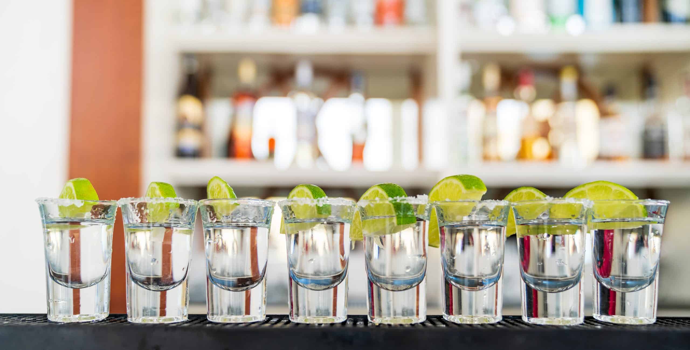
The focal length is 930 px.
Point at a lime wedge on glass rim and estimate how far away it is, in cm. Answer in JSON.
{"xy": [611, 206], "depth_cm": 53.4}
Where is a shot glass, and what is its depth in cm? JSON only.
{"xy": [396, 258], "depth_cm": 53.0}
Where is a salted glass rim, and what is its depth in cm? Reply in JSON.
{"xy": [71, 201], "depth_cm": 53.6}
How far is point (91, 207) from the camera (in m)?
0.54
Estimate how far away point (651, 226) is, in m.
0.54
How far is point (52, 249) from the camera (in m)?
0.54
